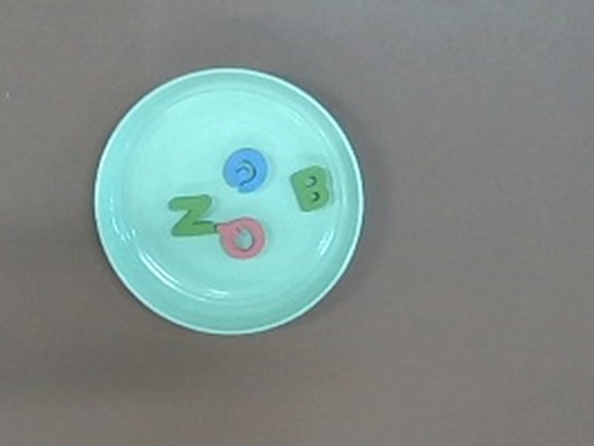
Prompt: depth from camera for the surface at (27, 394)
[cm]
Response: I'd estimate 68.1 cm.

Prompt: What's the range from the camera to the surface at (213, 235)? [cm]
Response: About 65.4 cm.

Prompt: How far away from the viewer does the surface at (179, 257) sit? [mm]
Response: Roughly 657 mm from the viewpoint.

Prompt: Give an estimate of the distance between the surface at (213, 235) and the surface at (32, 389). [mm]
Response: That's roughly 199 mm.

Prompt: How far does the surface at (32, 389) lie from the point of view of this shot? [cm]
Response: Estimated at 68.0 cm.

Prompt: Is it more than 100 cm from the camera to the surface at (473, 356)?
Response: No

